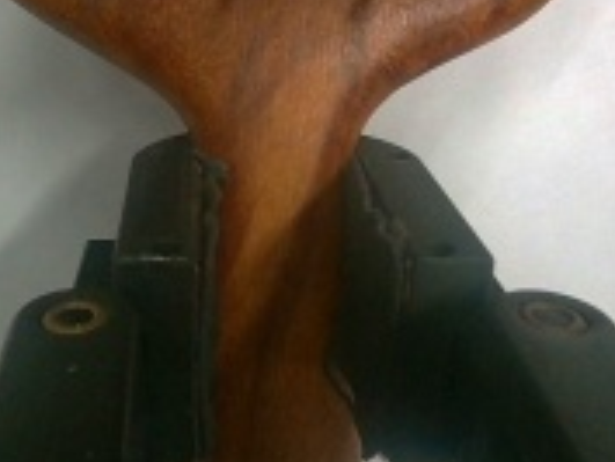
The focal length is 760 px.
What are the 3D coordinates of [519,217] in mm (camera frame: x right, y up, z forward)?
(36, 3, 136)

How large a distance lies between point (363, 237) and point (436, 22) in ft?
0.08

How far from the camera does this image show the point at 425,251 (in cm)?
7.2

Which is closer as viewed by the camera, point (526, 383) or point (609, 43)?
point (526, 383)

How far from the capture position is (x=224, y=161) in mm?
82

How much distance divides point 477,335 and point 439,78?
7.2 centimetres

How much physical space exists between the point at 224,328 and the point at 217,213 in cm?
1.3

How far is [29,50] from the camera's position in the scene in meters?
0.12

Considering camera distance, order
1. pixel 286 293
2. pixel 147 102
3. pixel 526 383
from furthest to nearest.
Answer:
pixel 147 102 → pixel 286 293 → pixel 526 383

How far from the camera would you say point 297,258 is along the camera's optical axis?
0.08 meters

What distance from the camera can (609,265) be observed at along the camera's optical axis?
138mm

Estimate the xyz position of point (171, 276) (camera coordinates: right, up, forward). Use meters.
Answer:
(-0.012, -0.004, 0.068)

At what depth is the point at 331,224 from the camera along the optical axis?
0.280ft

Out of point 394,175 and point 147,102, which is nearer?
point 394,175

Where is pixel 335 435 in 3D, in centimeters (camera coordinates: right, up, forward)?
(0.3, -2.3, 8.9)

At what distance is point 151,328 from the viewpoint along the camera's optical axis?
6.9 centimetres

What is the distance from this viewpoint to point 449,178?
13.5 centimetres

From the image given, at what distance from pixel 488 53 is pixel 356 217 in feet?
0.22

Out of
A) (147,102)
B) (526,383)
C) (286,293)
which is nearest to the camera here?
(526,383)

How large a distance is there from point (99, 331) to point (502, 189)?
0.293 ft

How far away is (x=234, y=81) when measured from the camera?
0.259ft

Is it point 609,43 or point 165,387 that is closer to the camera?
point 165,387
